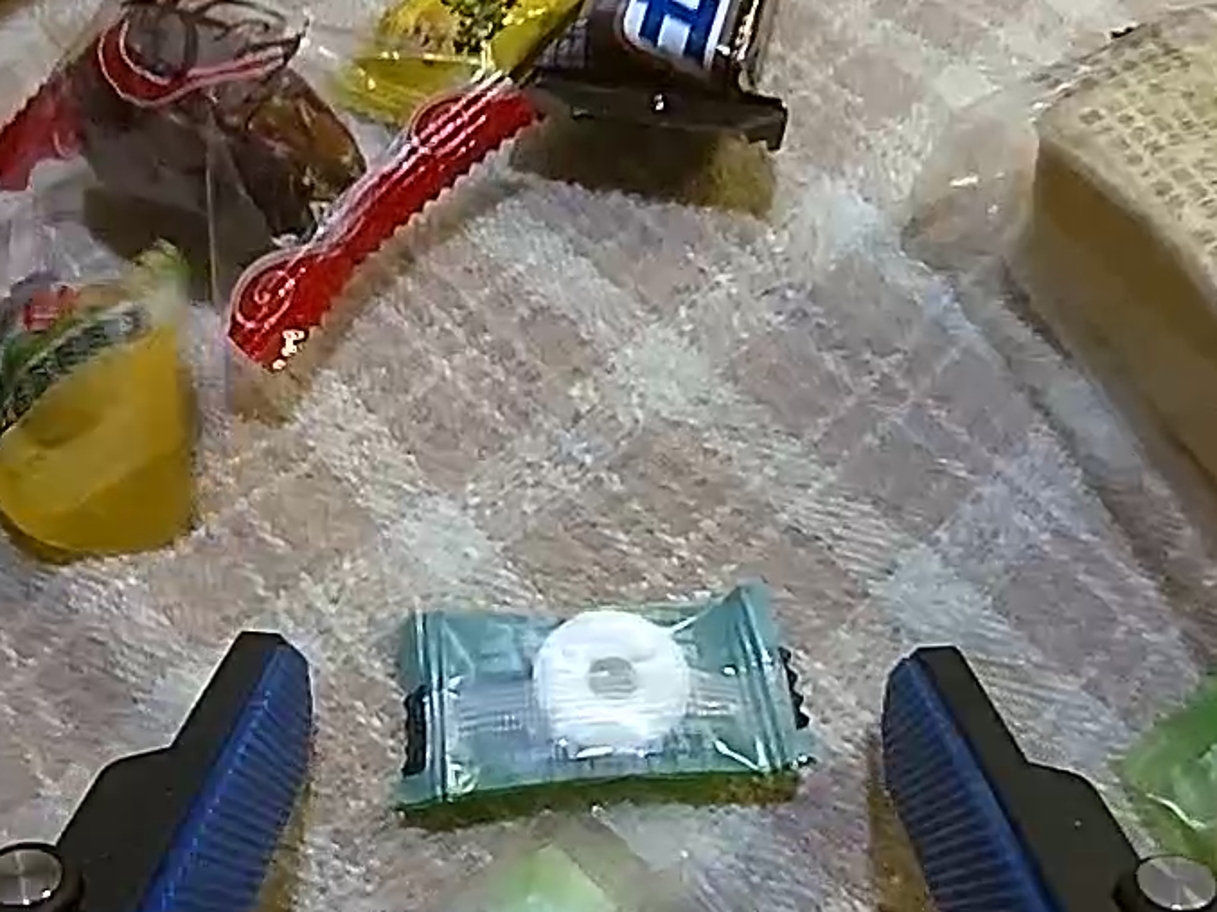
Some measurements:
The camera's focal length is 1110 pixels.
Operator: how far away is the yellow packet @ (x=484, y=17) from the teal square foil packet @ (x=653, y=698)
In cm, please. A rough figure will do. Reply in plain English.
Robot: The 3D distance between the teal square foil packet @ (x=653, y=698) and the yellow packet @ (x=484, y=17) comes to 11 centimetres.
